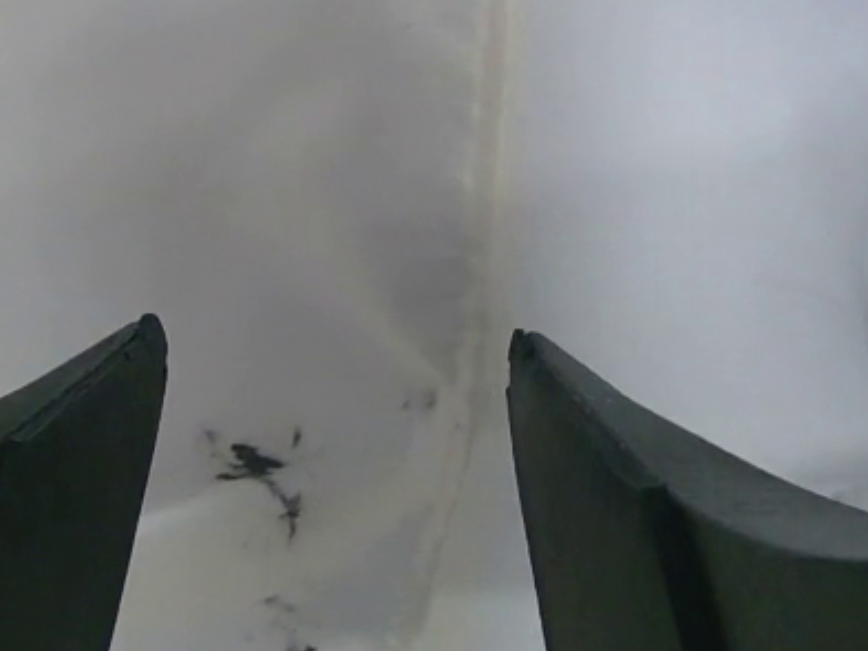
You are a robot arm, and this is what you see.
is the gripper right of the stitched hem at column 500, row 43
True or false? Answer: false
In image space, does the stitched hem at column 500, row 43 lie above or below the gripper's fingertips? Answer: above
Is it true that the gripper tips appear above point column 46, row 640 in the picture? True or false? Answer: true
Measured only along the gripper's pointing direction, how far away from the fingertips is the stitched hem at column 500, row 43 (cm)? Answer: 6 cm
